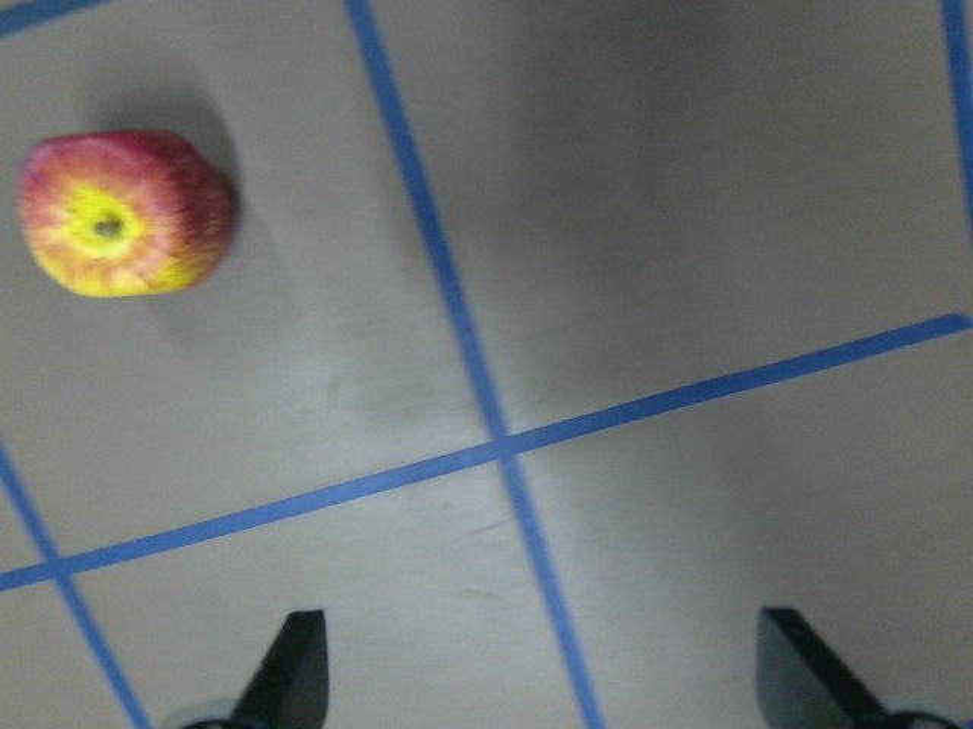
| finger alignment to the apple (centimeters) | left by 14, up by 10 |
| fingers to the apple forward along the approach axis (centimeters) | 10 |
